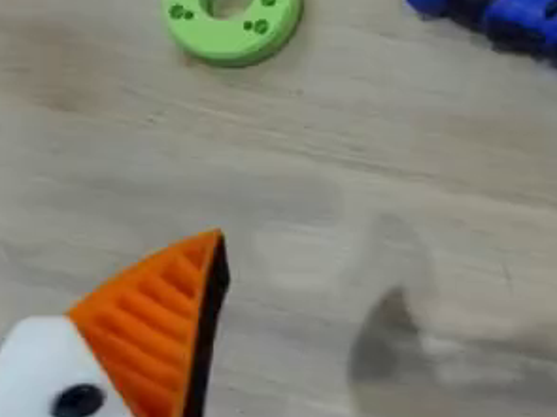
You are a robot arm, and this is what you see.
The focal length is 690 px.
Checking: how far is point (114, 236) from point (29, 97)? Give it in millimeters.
I'd say 117 millimeters.
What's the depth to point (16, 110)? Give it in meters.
Approximately 0.500 meters.
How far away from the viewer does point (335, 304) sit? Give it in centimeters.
Around 42.4 centimeters.
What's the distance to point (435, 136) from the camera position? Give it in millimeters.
The depth is 425 millimeters.
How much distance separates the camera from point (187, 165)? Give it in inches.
Roughly 18.2 inches from the viewpoint.
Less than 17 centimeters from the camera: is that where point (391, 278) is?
No.
